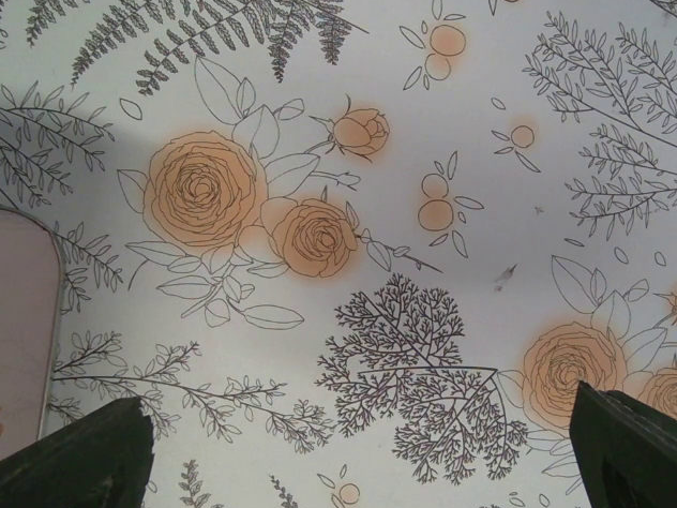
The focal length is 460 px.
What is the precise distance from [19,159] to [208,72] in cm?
6.8

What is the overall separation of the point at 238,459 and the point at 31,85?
5.60 inches

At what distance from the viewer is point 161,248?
157 millimetres

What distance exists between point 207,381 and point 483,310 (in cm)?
9.9

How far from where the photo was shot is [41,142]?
15.5cm

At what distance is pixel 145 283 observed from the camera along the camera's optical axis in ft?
0.516

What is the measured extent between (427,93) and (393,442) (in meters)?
0.123

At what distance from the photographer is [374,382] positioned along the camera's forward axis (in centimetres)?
16.0

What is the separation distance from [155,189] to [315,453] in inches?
4.16

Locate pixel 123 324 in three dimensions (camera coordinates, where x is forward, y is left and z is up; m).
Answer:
(0.157, 0.072, -0.024)

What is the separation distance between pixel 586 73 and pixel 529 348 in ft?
0.335

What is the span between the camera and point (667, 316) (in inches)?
6.46

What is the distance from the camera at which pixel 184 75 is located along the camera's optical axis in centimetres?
15.7

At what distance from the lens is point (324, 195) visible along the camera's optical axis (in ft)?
0.522

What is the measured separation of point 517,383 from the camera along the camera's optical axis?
0.533 feet

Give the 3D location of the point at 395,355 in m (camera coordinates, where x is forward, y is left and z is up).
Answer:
(0.161, -0.020, -0.036)

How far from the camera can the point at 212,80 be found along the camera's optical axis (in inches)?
6.20

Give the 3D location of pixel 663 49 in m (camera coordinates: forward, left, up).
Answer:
(0.163, -0.120, 0.076)
